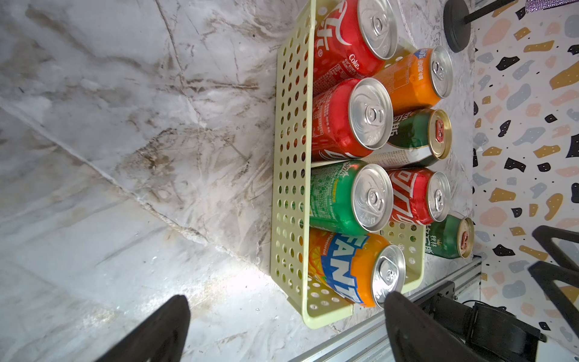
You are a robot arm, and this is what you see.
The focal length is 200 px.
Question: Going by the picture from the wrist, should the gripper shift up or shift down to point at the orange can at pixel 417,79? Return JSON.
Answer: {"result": "up"}

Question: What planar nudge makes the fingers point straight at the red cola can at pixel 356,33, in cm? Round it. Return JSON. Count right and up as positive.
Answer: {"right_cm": 6, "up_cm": 12}

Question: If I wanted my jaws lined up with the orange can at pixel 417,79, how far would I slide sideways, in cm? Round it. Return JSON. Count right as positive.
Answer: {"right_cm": 14}

